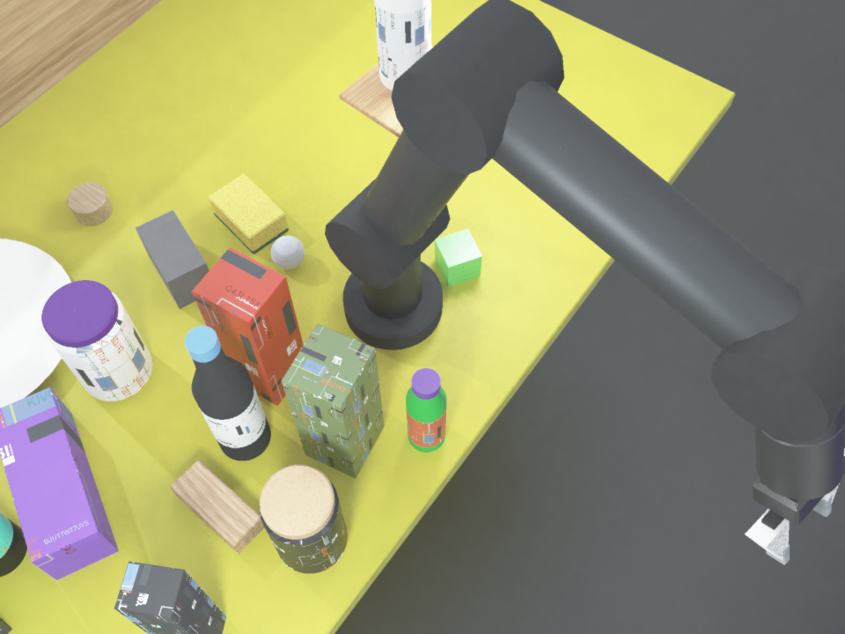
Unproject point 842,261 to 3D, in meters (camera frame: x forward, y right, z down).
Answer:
(2.000, 0.929, -0.122)

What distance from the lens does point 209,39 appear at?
4.503 feet

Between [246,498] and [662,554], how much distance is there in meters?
0.96

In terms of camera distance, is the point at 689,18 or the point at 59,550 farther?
the point at 689,18

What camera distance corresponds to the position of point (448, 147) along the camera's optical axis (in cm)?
69.8

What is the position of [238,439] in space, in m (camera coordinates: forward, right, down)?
(0.976, -0.199, 0.132)

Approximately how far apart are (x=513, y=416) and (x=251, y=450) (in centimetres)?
89.3

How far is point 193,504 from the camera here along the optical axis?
38.17 inches

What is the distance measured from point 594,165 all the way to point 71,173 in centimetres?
84.2

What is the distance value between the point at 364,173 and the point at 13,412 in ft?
1.76

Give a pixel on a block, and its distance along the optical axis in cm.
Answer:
(173,256), 109.6 cm

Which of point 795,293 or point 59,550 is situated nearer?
point 795,293

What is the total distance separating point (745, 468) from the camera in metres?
1.76

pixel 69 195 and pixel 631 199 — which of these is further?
pixel 69 195

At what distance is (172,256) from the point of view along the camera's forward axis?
1.10 m

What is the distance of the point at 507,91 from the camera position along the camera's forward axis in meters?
0.66

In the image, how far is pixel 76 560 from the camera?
0.94 metres

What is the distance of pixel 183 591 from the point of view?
2.578 feet
